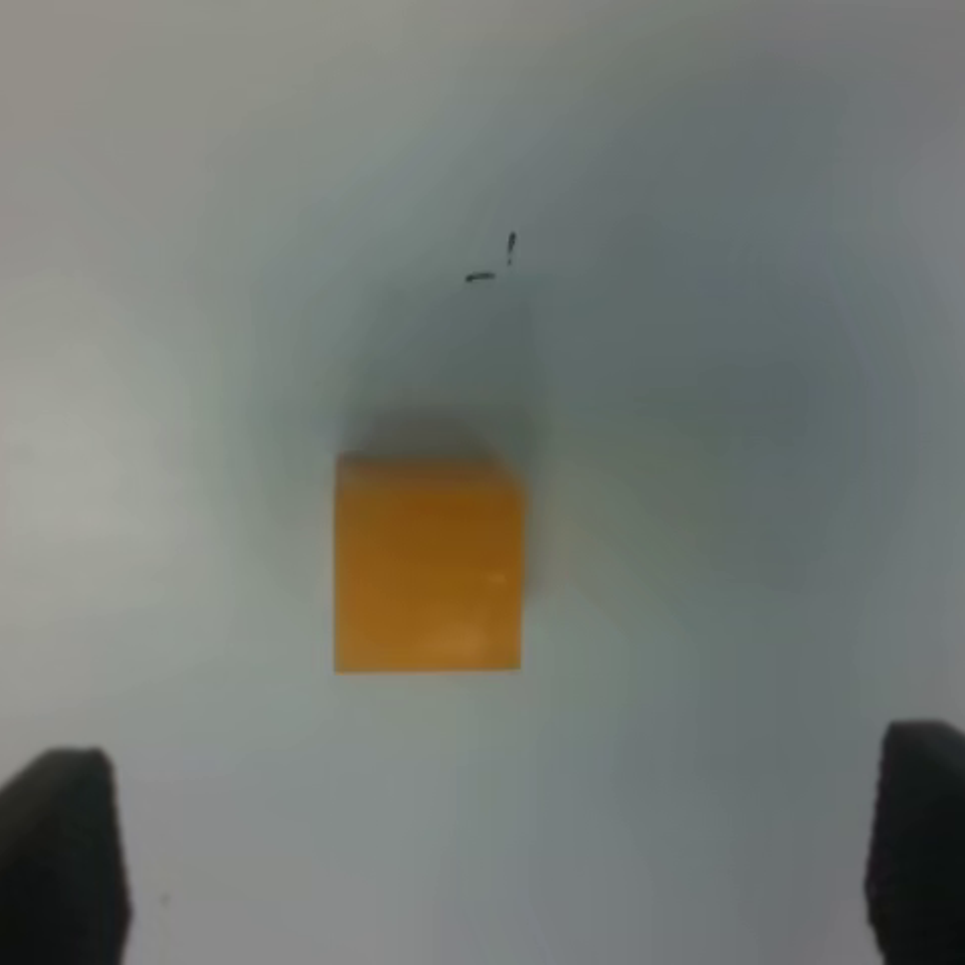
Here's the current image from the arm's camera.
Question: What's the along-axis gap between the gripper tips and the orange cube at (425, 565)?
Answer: ~12.5 cm

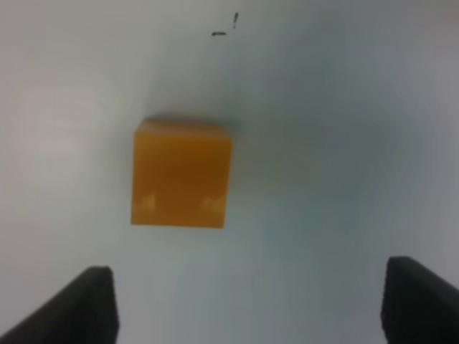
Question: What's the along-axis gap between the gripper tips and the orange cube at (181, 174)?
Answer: ~6.2 cm

